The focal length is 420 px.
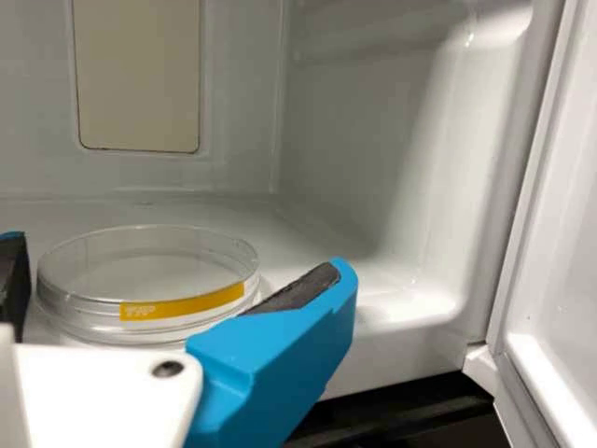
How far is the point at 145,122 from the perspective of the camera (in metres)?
0.367

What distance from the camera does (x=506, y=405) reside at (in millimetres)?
180

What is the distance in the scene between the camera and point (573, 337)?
156 mm

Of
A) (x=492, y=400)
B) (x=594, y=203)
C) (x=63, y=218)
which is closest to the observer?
(x=594, y=203)

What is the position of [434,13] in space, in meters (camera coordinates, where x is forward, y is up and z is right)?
(0.211, 0.105, 0.068)

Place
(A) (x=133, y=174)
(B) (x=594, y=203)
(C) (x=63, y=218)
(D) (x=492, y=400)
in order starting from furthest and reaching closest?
(A) (x=133, y=174) > (C) (x=63, y=218) > (D) (x=492, y=400) > (B) (x=594, y=203)

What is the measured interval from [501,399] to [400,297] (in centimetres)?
6.1

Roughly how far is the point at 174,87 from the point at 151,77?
0.065ft

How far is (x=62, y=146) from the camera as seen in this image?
13.86 inches

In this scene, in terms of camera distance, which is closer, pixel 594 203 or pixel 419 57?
pixel 594 203

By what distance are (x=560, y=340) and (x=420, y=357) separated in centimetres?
6.0

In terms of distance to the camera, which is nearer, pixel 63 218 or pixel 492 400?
pixel 492 400

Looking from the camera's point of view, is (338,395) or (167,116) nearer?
(338,395)

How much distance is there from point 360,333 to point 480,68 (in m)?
0.128

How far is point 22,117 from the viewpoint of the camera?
1.104 ft

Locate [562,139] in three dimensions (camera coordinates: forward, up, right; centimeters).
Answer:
(16.2, 3.2, 10.1)

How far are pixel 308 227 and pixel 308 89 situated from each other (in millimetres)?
122

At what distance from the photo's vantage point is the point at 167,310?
155 mm

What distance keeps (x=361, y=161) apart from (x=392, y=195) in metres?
0.042

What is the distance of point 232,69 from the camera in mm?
373

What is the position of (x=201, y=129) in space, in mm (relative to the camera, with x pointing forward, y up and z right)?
(383, 85, -87)

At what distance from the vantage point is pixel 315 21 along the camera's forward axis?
0.329m

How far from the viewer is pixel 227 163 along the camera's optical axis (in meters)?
0.399
